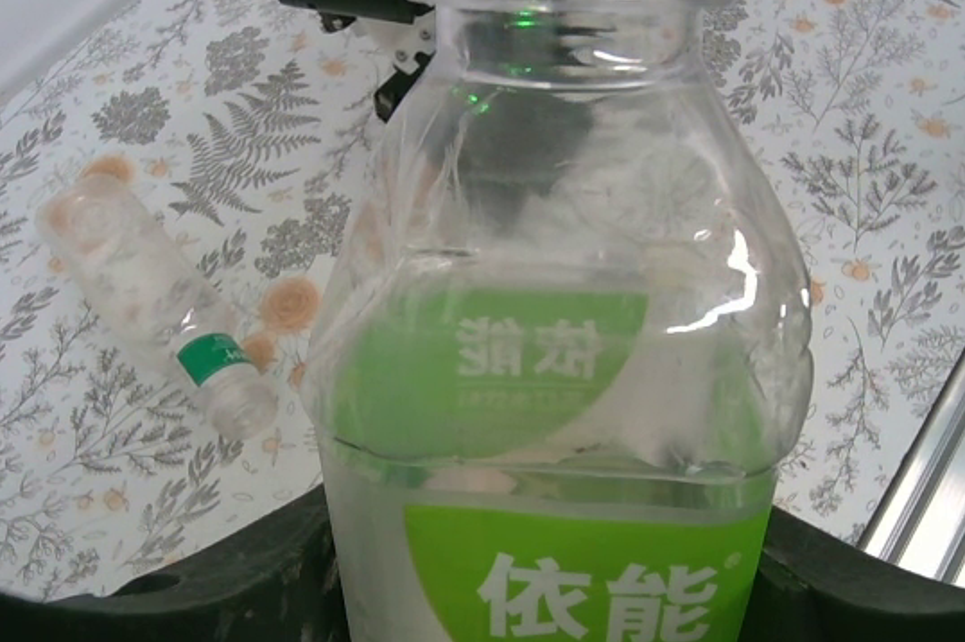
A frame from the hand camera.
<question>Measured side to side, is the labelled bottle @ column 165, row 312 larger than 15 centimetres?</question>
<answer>no</answer>
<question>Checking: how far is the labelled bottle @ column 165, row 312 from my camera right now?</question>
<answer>41.6 centimetres</answer>
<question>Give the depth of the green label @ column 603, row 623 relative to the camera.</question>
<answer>8.6 centimetres</answer>
